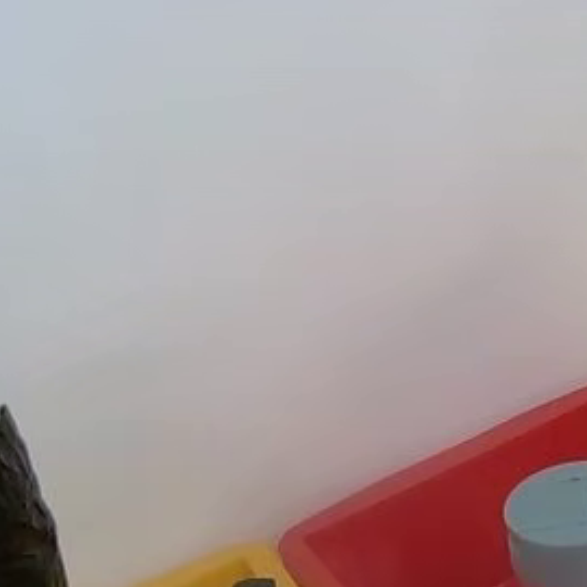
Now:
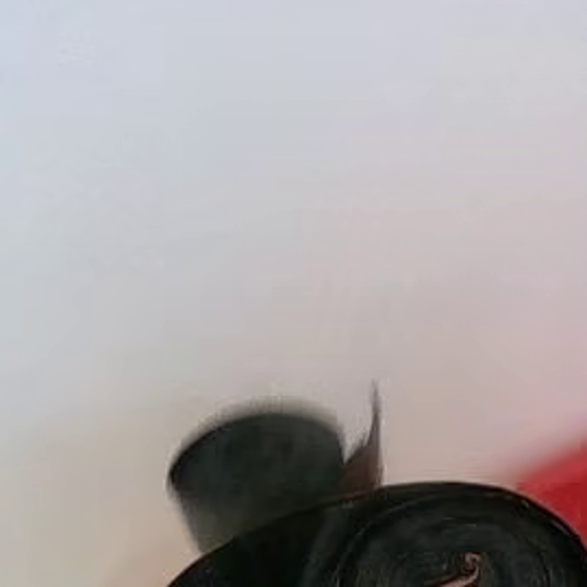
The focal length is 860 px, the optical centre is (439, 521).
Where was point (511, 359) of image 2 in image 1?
[247, 397]
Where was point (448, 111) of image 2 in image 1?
[101, 147]
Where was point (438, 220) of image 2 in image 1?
[116, 255]
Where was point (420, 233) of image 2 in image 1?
[99, 270]
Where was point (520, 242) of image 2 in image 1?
[222, 274]
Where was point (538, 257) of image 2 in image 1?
[247, 288]
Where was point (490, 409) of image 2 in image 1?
[238, 454]
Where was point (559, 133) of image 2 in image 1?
[239, 163]
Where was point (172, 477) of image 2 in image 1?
out of view
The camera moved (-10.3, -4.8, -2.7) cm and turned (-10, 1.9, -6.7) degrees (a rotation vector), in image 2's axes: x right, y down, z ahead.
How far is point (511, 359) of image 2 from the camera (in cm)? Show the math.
Same point in image 1: (247, 397)
Lens distortion: small
With the camera's turn undone = (247, 397) rotated by (10, -1.9, 6.7) degrees = (233, 212)
Disparity in x = 233 − 511 = -278 px
Pixels from centre = 233 − 439 = -206 px
Depth = (focal length × move right − pixels from centre × move ahead) / disparity = (860 × (-10.3) − (-206) × (-2.7)) / (-278) = (-8858 − 556.2) / (-278) = -9414.2 / (-278) = 33.9 cm
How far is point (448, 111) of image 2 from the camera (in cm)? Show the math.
Same point in image 1: (101, 147)
Lens distortion: small
With the camera's turn undone = (101, 147) rotated by (10, -1.9, 6.7) degrees = (91, -100)
Disparity in x = 91 − 448 = -357 px
Pixels from centre = 91 − 439 = -348 px
Depth = (focal length × move right − pixels from centre × move ahead) / disparity = (860 × (-10.3) − (-348) × (-2.7)) / (-357) = (-8858 − 939.6) / (-357) = -9797.6 / (-357) = 27.4 cm
